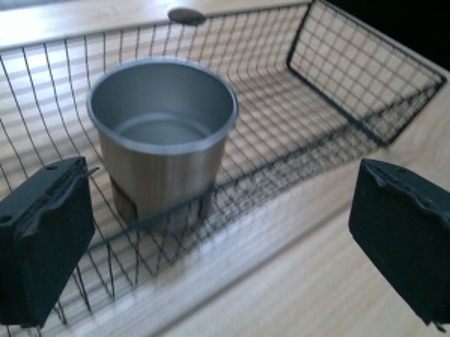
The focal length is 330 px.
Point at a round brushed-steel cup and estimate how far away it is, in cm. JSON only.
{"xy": [163, 104], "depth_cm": 21.1}
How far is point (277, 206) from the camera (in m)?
0.249
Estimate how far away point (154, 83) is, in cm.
20.2
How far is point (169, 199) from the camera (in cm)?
17.9
